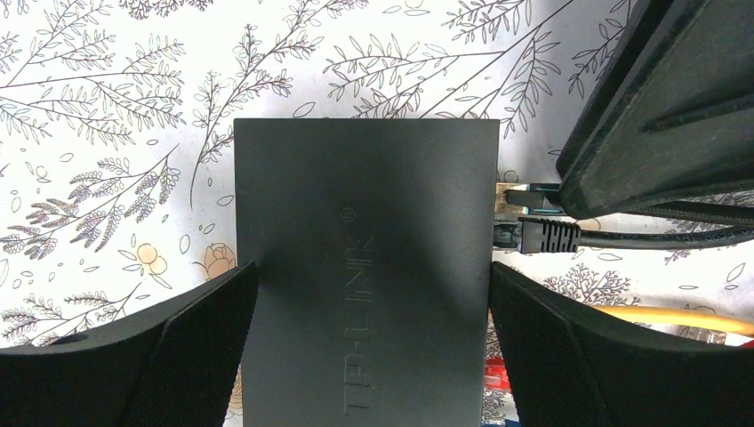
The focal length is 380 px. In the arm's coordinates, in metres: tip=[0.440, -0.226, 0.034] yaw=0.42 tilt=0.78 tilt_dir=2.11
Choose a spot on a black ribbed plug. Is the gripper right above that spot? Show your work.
Black ribbed plug: pixel (543, 235)
Spot straight below the gripper: (373, 265)
Gap right in the picture ≈ 0.065 m
Gap up in the picture ≈ 0.013 m
Picture right, in the arm's axes = (cos(yaw), sin(yaw)) = (cos(0.42), sin(0.42)) = (0.913, 0.408)
Picture up, in the arm's axes = (-sin(yaw), cos(yaw)) = (-0.408, 0.913)
Move = gap right · picture right + gap up · picture up = 0.065 · (0.913, 0.408) + 0.013 · (-0.408, 0.913) = (0.054, 0.038) m
Target = tip + move = (0.440, -0.226) + (0.054, 0.038) = (0.494, -0.188) m
Length of the move = √(0.054² + 0.038²) = 0.066 m
Lined up (within 0.02 m)? 0.066 ≥ 0.02, so no
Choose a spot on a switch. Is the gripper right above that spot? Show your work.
Switch: pixel (364, 223)
Spot straight below the gripper: (373, 265)
Gap right in the picture ≈ -0.002 m
Gap up in the picture ≈ 0.017 m
Picture right, in the arm's axes = (cos(yaw), sin(yaw)) = (cos(0.42), sin(0.42)) = (0.913, 0.408)
Picture up, in the arm's axes = (-sin(yaw), cos(yaw)) = (-0.408, 0.913)
Move = gap right · picture right + gap up · picture up = -0.002 · (0.913, 0.408) + 0.017 · (-0.408, 0.913) = (-0.009, 0.015) m
Target = tip + move = (0.440, -0.226) + (-0.009, 0.015) = (0.431, -0.211) m
Length of the move = √((-0.009)² + 0.015²) = 0.017 m
Lined up (within 0.02 m)? 0.017 < 0.02, so yes
